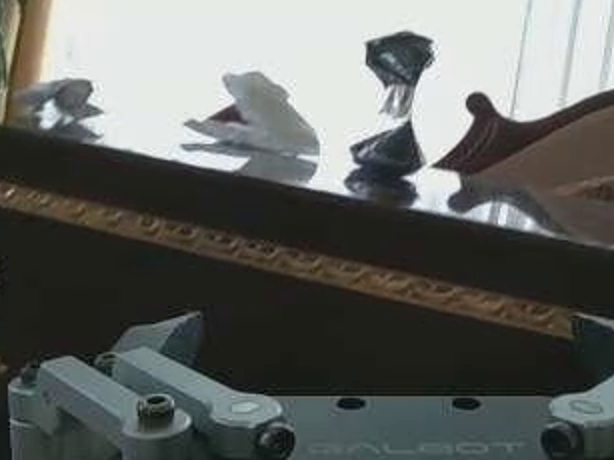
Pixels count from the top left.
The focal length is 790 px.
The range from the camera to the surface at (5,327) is 43.2 centimetres.
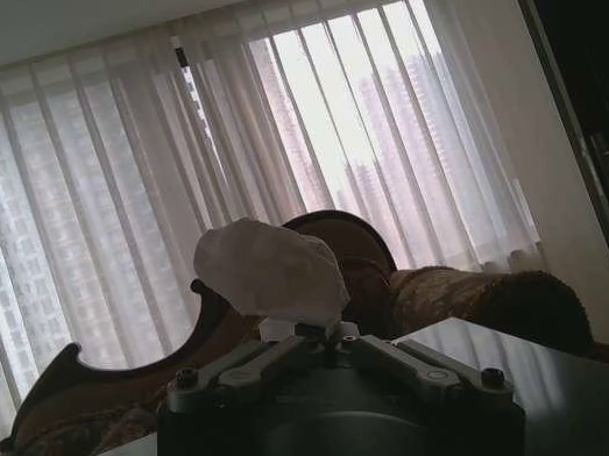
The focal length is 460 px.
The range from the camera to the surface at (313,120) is 261.3 centimetres.
